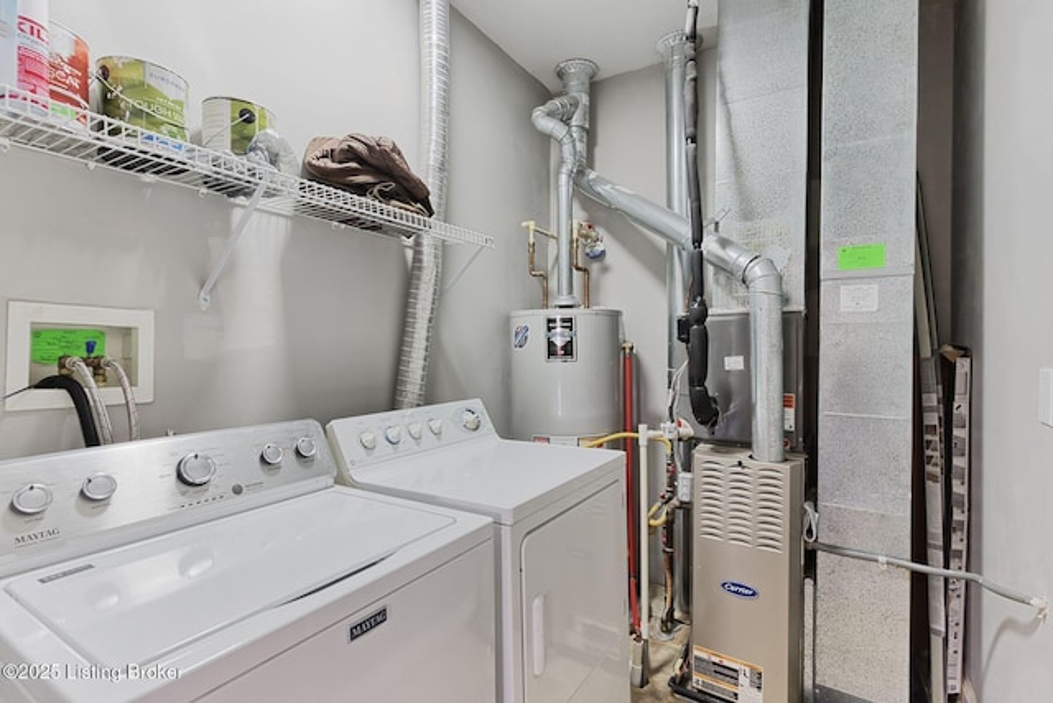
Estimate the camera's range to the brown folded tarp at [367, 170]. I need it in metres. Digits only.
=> 1.581
